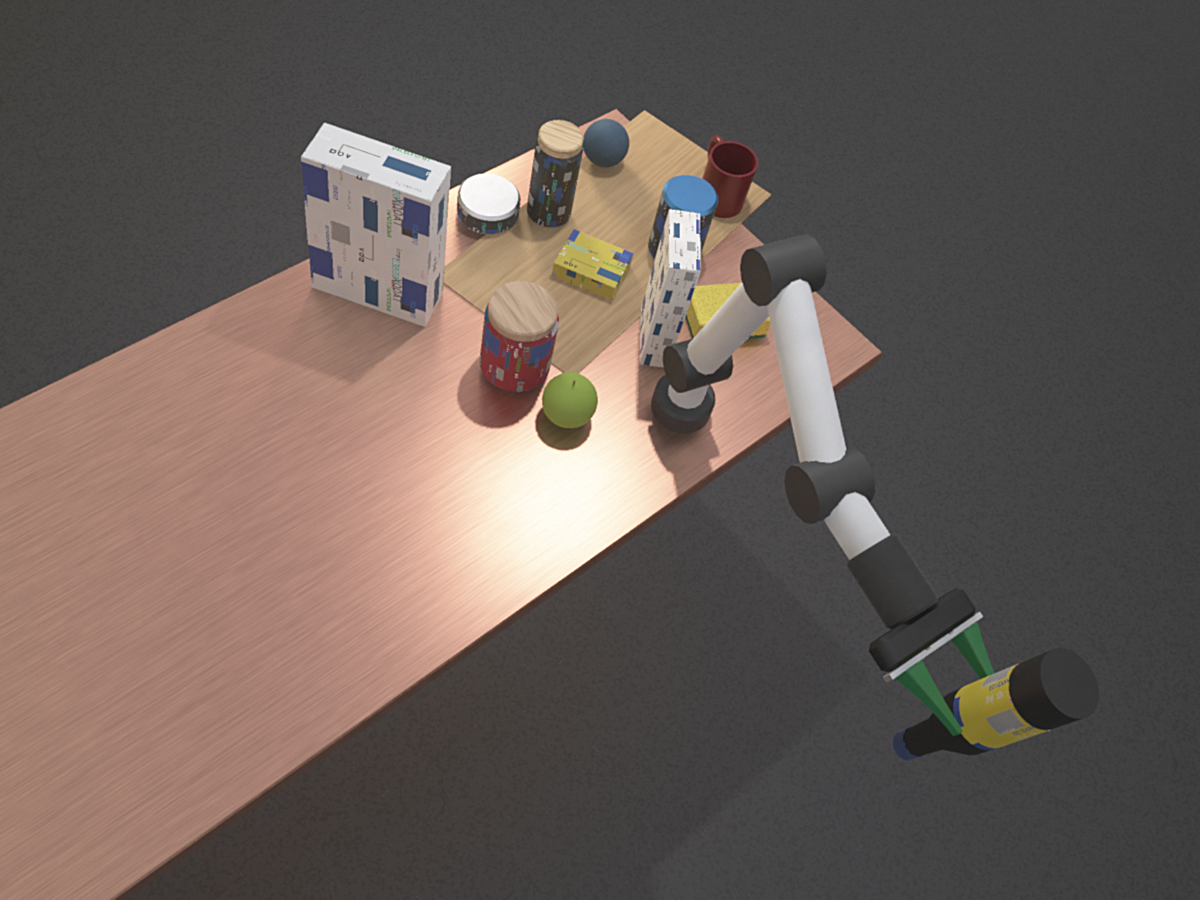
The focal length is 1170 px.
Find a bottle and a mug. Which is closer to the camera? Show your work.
Bottle: at (1008, 707), depth: about 99.8 cm
Mug: at (726, 183), depth: about 160.8 cm
Comparison: 99.8 < 160.8
Closer: bottle
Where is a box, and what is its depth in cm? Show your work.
Location: (376, 223)
Edge pixels: (305, 200), (445, 249)
Size in pixels = sqrt((445 - 305)^2 + (249 - 200)^2) = 148 px
Real size: about 16.9 cm
Depth = focal length * real size / size in pixels = 1170 * 16.9 / 148 = 133.6 cm
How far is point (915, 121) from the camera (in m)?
2.839
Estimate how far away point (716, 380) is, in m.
1.388
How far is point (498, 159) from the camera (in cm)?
255.6
